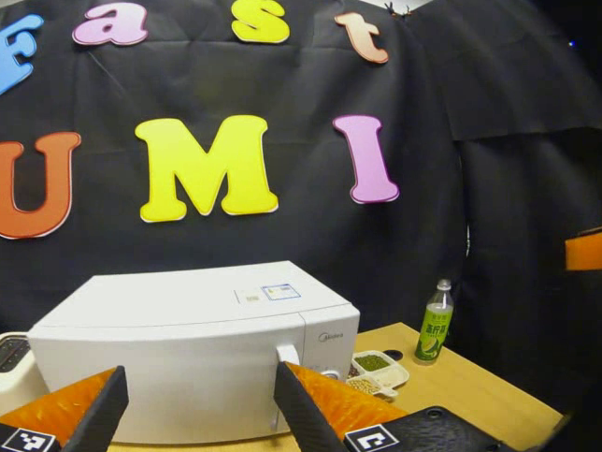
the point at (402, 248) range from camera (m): 0.86
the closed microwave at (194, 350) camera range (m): 0.26
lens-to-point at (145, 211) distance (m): 0.61
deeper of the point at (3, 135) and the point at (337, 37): point at (337, 37)
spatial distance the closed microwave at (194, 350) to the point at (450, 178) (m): 0.91
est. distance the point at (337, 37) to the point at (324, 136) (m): 0.44
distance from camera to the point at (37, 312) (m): 0.46
